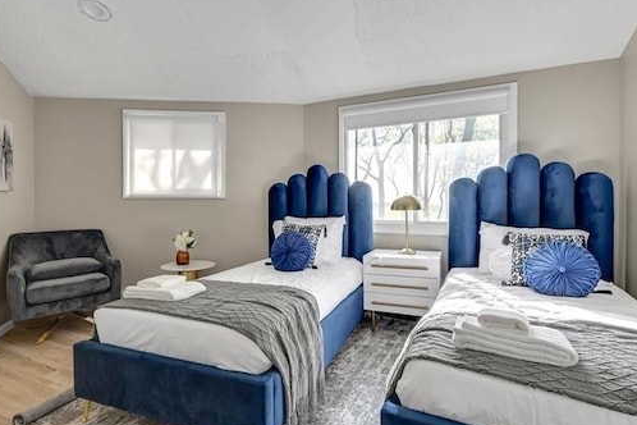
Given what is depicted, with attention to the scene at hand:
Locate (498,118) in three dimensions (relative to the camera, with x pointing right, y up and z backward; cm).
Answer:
(160, 84, -318)

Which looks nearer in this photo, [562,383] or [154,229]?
[562,383]

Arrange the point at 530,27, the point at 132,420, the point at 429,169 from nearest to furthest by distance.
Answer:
the point at 132,420 → the point at 530,27 → the point at 429,169

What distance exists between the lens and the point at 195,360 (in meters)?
1.61

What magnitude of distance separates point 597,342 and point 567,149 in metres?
2.13

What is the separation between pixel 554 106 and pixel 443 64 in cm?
98

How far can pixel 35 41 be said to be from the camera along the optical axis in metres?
3.02

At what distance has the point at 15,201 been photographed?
335 centimetres

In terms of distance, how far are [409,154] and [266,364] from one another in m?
2.63

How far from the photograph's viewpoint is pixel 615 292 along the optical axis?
2146 millimetres

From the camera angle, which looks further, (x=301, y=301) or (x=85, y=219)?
(x=85, y=219)

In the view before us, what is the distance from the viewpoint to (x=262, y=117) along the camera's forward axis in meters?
3.95

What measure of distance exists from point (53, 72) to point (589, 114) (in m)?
4.82

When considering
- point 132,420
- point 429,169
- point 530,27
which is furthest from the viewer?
point 429,169

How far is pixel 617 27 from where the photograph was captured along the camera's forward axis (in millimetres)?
2546

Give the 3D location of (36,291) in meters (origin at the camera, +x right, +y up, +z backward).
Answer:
(-2.32, -0.65, -2.83)

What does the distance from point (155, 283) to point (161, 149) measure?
2382 mm

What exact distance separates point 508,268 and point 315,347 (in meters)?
1.48

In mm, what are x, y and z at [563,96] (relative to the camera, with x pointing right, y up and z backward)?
(2018, 955, -2948)

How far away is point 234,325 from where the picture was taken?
1.58 metres

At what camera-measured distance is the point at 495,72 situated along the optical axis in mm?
3112

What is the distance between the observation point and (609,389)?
107 cm

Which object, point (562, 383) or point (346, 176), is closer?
point (562, 383)
